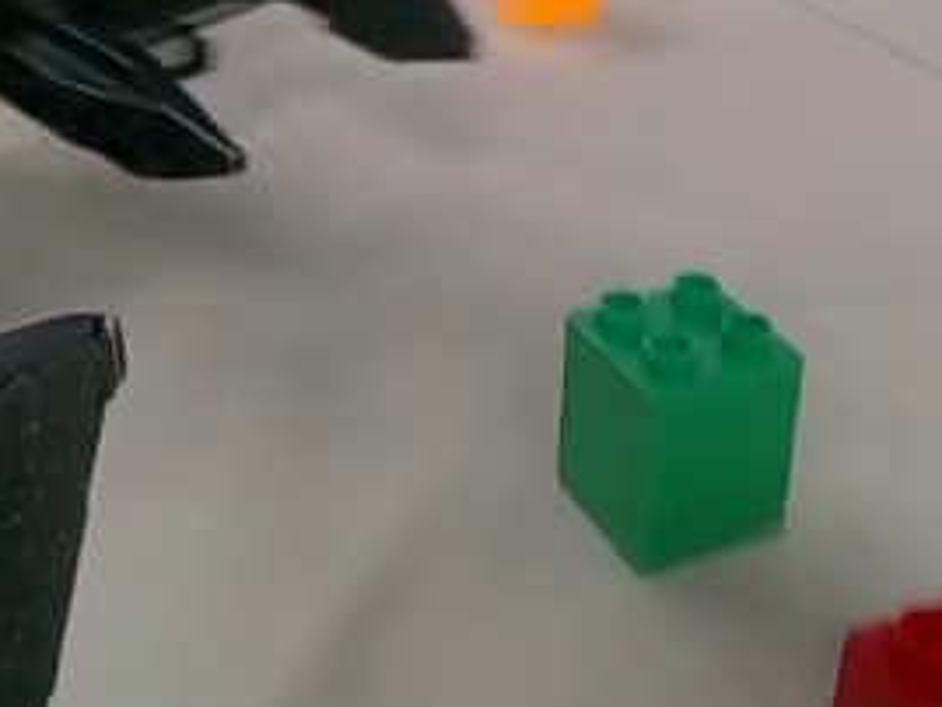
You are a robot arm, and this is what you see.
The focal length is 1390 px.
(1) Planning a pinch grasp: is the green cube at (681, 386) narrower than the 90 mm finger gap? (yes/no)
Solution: yes
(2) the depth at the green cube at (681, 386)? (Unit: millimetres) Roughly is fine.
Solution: about 234 mm
